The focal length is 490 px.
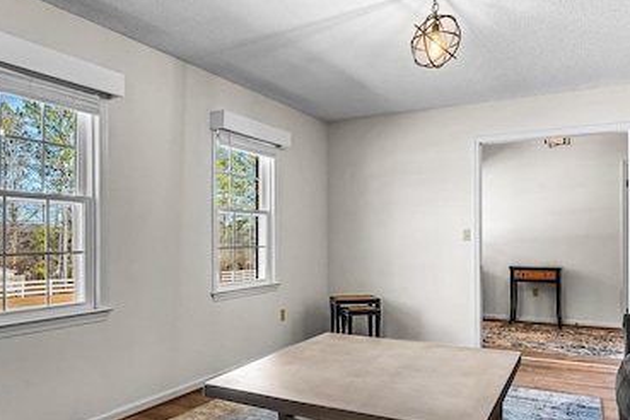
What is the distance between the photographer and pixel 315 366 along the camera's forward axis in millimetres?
2464

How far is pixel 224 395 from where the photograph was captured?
2.08 m

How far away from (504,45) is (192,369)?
3089 millimetres

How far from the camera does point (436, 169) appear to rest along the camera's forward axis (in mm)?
4788

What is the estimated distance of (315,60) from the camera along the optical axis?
3.56 m

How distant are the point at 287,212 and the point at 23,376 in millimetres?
2662

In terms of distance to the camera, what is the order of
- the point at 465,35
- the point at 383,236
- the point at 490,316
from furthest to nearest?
the point at 490,316
the point at 383,236
the point at 465,35

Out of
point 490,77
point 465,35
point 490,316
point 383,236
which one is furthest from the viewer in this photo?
point 490,316

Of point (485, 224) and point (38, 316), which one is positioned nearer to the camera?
point (38, 316)

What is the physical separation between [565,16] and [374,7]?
43.6 inches

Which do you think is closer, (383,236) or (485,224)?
(383,236)

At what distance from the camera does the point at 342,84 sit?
409 cm

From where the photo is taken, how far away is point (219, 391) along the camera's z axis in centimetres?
210

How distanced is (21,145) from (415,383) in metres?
2.30

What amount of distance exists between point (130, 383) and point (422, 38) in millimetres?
2614

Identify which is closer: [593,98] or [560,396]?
[560,396]

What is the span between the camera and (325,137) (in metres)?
5.39

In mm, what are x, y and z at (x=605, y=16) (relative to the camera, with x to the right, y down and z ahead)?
(1651, -1093, 2869)

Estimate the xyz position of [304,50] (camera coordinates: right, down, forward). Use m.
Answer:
(-0.07, -1.06, 3.37)

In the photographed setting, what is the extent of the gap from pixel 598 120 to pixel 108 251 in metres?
3.92

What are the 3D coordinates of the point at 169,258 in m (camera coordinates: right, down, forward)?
(-1.00, 0.34, 3.36)

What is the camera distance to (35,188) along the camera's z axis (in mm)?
2623

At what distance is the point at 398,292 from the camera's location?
4.92 meters
